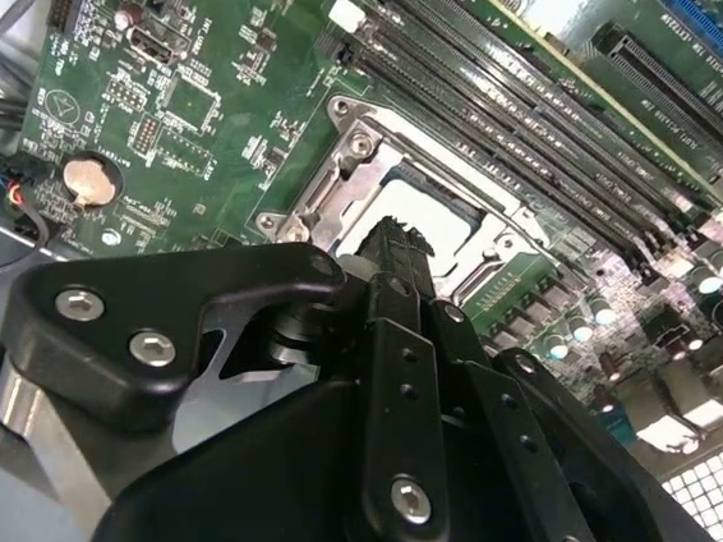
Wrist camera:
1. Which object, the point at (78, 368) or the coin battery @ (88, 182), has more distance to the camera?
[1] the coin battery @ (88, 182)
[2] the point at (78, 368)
[1]
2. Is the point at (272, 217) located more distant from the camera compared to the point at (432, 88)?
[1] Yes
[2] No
[1]
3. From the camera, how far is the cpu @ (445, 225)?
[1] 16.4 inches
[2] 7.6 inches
[2]
